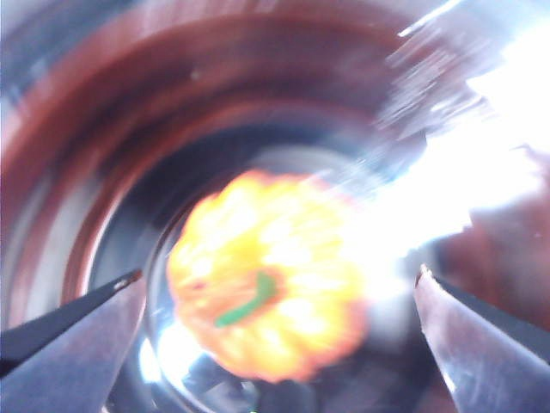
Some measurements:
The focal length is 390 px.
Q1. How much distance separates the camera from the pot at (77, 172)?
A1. 17.6 centimeters.

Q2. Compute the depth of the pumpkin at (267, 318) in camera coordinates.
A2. 13.4 centimeters.

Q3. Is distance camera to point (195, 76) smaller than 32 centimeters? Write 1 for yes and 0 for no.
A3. 1

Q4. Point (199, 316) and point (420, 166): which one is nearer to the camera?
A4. Point (199, 316).

